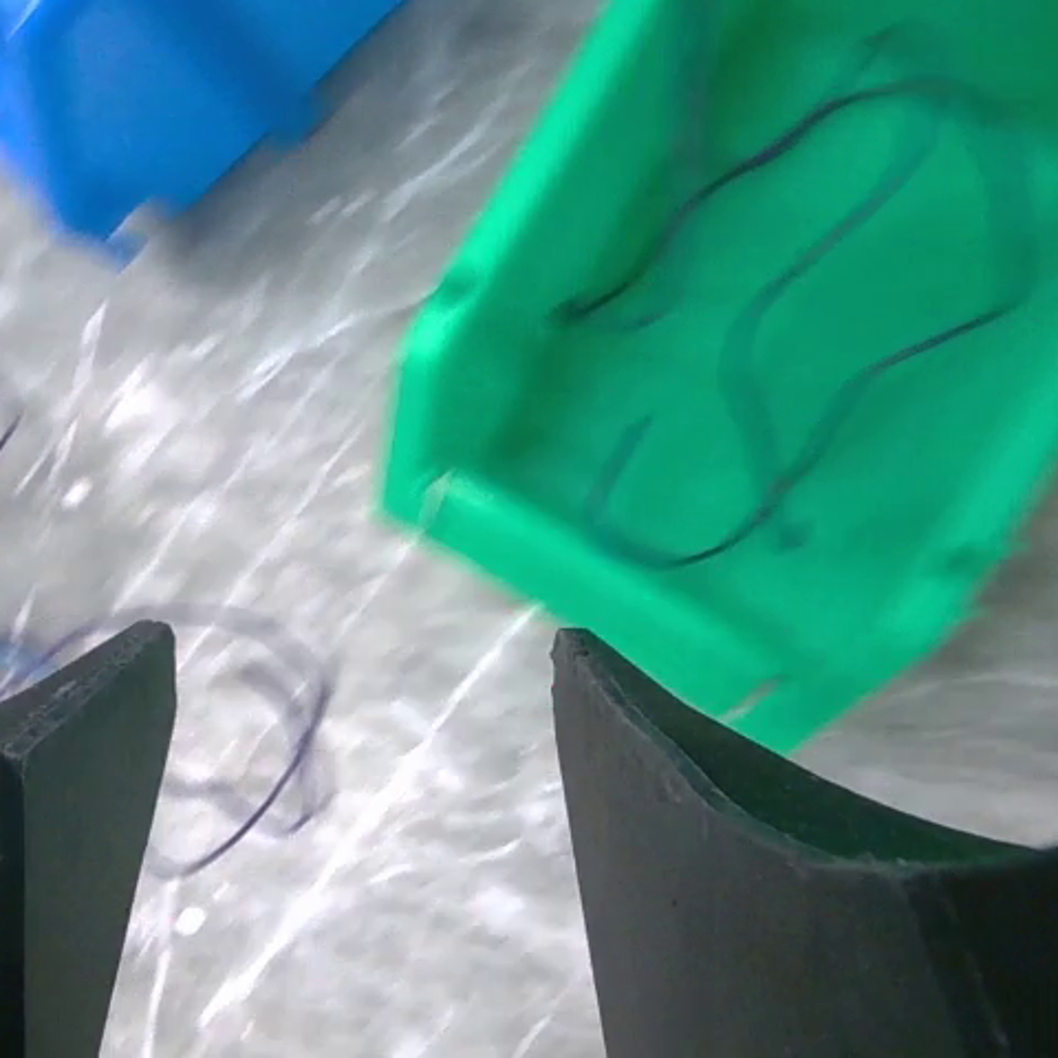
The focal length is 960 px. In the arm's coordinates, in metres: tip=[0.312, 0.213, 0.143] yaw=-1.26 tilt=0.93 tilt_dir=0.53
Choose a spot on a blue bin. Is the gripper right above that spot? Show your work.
Blue bin: at (128, 89)
Where the gripper would land: (511, 603)
Error right in the picture ≈ -0.079 m
Error up in the picture ≈ 0.128 m
Picture right, in the arm's axes = (cos(yaw), sin(yaw)) = (cos(-1.26), sin(-1.26)) = (0.306, -0.952)
Picture up, in the arm's axes = (-sin(yaw), cos(yaw)) = (0.952, 0.306)
Move = error right · picture right + error up · picture up = -0.079 · (0.306, -0.952) + 0.128 · (0.952, 0.306) = (0.098, 0.114) m
Target = tip + move = (0.312, 0.213) + (0.098, 0.114) = (0.410, 0.327) m
Length of the move = √(0.098² + 0.114²) = 0.150 m
Lined up (within 0.02 m)? 0.150 ≥ 0.02, so no
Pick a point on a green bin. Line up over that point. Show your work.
Green bin: at (1037, 177)
Where the gripper would land: (511, 603)
Error right in the picture ≈ 0.137 m
Error up in the picture ≈ 0.110 m
Picture right, in the arm's axes = (cos(yaw), sin(yaw)) = (cos(-1.26), sin(-1.26)) = (0.306, -0.952)
Picture up, in the arm's axes = (-sin(yaw), cos(yaw)) = (0.952, 0.306)
Move = error right · picture right + error up · picture up = 0.137 · (0.306, -0.952) + 0.110 · (0.952, 0.306) = (0.147, -0.097) m
Target = tip + move = (0.312, 0.213) + (0.147, -0.097) = (0.459, 0.116) m
Length of the move = √(0.147² + (-0.097)²) = 0.176 m
Lined up before moving (within 0.02 m)? 0.176 ≥ 0.02, so no
